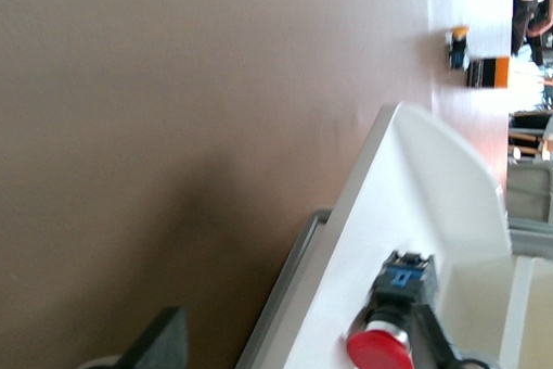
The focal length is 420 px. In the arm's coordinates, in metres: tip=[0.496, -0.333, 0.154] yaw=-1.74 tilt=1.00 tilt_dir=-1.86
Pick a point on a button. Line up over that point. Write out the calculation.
Button: pixel (395, 323)
Spot straight below the gripper: (81, 238)
Offset right in the picture: about 0.083 m
Offset up in the picture: about -0.047 m
Picture right, in the arm's axes = (cos(yaw), sin(yaw)) = (cos(-1.74), sin(-1.74)) = (-0.168, -0.986)
Picture up, in the arm's axes = (-sin(yaw), cos(yaw)) = (0.986, -0.168)
Move = offset right * picture right + offset up * picture up = 0.083 * (-0.168, -0.986) + (-0.047) * (0.986, -0.168) = (-0.060, -0.074) m
Goal = tip + move = (0.496, -0.333) + (-0.060, -0.074) = (0.436, -0.407) m
Length of the move = sqrt((-0.060)^2 + (-0.074)^2) = 0.095 m
Already lined up (within 0.02 m)? 0.095 >= 0.02, so no
